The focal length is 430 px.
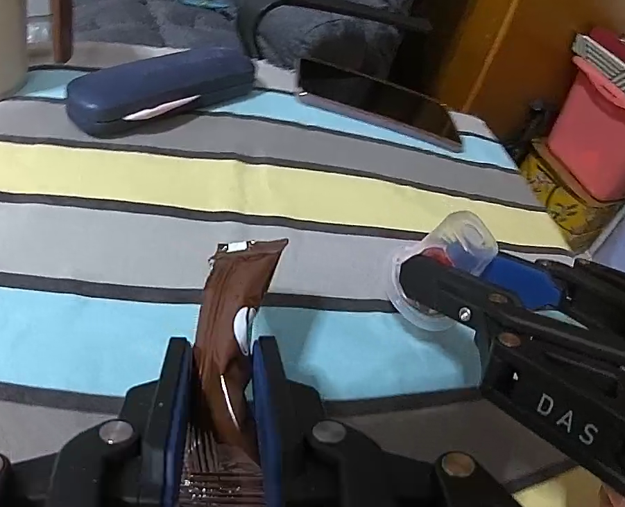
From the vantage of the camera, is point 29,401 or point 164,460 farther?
point 29,401

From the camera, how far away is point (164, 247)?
0.615 feet

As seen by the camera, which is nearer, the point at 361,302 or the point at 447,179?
the point at 361,302

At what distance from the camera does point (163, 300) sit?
16.9 centimetres

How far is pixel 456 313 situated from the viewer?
0.469 feet

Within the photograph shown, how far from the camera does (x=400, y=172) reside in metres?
0.299

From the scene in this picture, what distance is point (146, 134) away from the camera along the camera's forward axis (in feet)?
0.782

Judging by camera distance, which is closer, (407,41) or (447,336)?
(447,336)

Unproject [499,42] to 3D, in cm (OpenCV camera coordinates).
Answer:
(31.0, -31.7, 56.4)

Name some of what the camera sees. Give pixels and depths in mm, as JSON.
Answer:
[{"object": "desk", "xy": [16, 207], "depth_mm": 170}, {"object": "brown wrapper", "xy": [236, 304], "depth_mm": 120}]

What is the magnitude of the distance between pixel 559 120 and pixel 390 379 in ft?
2.524

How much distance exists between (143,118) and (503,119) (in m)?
0.683

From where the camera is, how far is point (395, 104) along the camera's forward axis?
35.8 centimetres

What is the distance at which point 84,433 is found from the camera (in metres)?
0.068

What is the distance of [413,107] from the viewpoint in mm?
369

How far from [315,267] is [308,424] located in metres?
0.130

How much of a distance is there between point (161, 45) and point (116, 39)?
0.056 meters

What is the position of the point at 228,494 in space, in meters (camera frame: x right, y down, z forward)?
(-0.019, 0.063, 0.097)
